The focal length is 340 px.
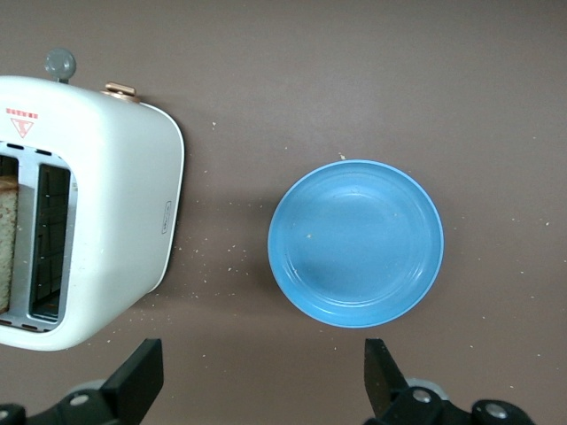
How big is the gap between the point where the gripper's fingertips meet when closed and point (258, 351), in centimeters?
31.0

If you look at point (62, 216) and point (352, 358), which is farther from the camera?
point (352, 358)

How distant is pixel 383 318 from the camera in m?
0.408

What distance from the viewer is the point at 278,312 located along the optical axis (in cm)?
43.9

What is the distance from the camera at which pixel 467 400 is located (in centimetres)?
44.5

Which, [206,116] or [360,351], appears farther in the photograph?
[360,351]

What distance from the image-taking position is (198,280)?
0.438 m

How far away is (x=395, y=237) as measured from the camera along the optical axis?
405mm

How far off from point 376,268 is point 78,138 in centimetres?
33.1

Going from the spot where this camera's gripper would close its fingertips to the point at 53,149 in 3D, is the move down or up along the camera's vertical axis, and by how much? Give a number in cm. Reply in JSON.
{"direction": "up", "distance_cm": 11.3}

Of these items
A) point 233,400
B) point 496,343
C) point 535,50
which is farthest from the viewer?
point 233,400

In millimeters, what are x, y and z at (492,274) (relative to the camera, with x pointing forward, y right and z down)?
(414, 250, 70)

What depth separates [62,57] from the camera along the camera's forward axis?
27.0 cm

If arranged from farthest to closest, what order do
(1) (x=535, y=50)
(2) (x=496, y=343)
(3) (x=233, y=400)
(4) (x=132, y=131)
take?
1. (3) (x=233, y=400)
2. (2) (x=496, y=343)
3. (1) (x=535, y=50)
4. (4) (x=132, y=131)

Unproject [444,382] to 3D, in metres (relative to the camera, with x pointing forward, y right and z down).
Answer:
(0.442, 0.205, 0.215)

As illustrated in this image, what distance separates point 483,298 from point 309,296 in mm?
215

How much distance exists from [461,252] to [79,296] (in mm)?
402

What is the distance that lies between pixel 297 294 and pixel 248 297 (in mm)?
66

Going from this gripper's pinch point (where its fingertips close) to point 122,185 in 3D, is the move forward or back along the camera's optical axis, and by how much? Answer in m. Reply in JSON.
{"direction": "forward", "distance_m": 0.116}

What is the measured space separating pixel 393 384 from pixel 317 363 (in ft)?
1.186

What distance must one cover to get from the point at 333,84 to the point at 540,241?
0.307 meters

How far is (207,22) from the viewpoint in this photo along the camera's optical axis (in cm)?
38.3

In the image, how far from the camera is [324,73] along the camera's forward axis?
0.385 metres

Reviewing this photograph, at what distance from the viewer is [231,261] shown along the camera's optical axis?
1.413ft

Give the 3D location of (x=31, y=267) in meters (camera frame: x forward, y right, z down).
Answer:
(0.276, -0.207, 0.041)

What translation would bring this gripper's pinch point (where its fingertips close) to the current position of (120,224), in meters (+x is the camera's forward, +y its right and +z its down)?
(0.122, -0.129, -0.056)
